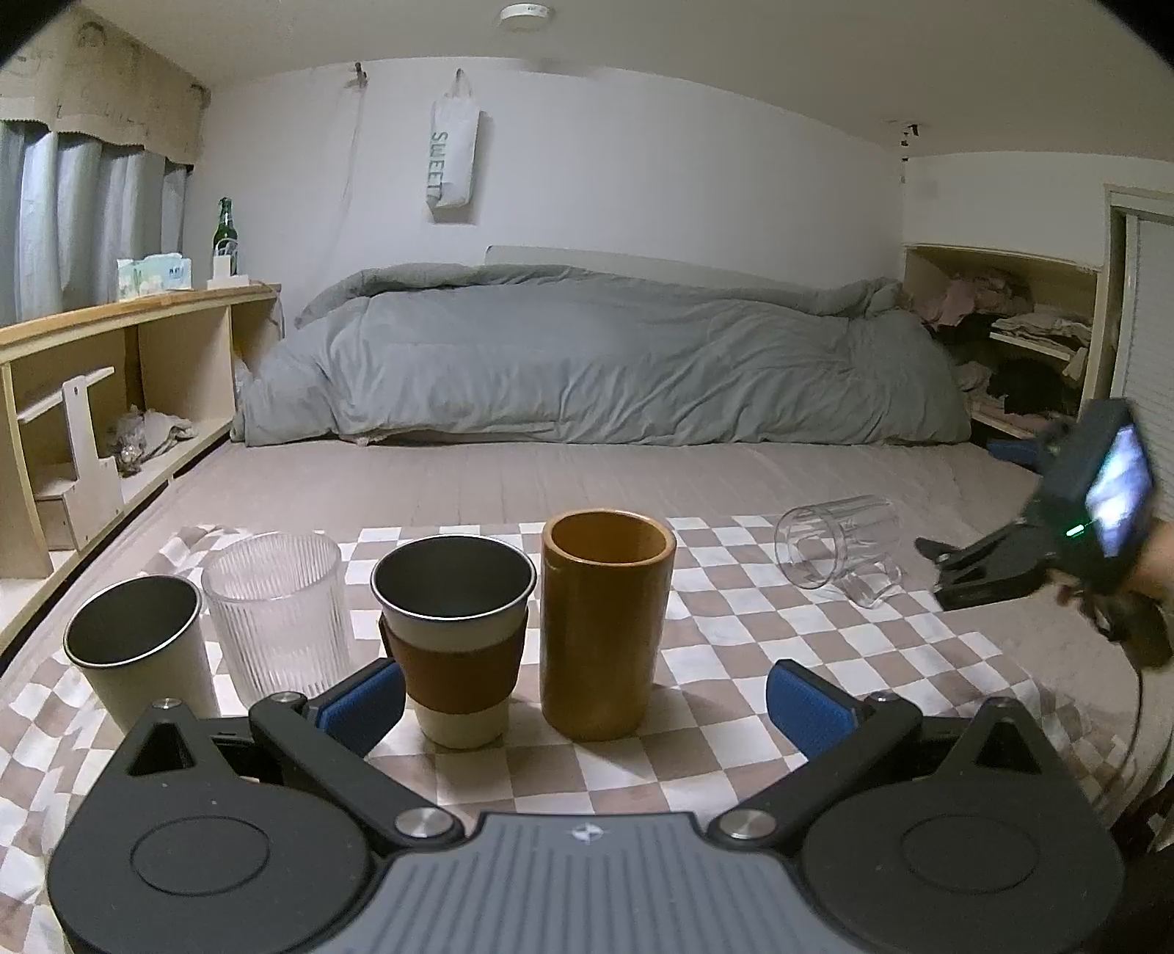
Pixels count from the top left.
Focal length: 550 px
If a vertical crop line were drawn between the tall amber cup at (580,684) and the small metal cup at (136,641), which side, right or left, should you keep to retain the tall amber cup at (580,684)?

right

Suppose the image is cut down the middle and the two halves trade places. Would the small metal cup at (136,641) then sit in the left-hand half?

no

